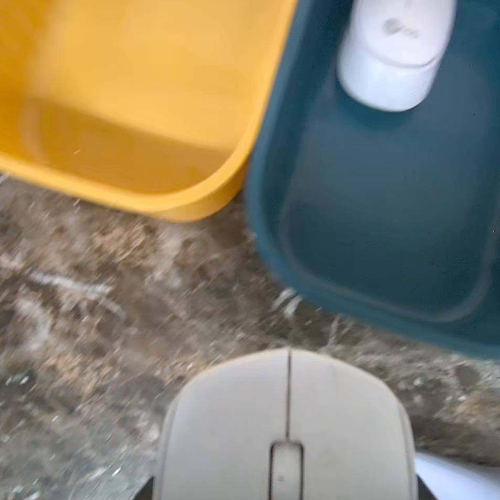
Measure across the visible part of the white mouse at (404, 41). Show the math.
Real size: about 5.8 cm
Endpoints: (347, 24), (444, 53)
Apparent size = sqrt((444 - 347)^2 + (53 - 24)^2) = 101 px
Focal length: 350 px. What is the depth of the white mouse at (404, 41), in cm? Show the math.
Distance from the camera = focal length * real size / apparent size = 350 * 5.8 / 101 = 20.1 cm
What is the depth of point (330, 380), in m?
0.076
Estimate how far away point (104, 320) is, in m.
0.213
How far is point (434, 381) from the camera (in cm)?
21.9
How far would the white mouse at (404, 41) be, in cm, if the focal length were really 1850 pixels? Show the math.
Distance from the camera = focal length * real size / apparent size = 1850 * 5.8 / 101 = 106.2 cm
